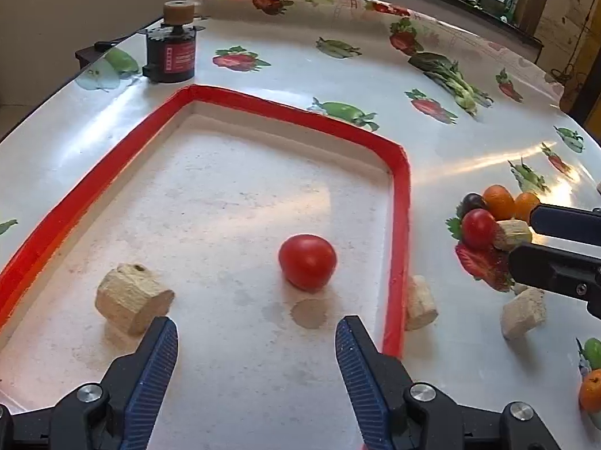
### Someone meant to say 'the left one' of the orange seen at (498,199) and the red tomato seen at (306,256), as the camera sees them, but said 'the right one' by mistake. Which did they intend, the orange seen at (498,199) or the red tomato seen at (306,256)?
the red tomato

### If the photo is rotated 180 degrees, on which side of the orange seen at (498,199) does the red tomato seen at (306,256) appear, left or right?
right

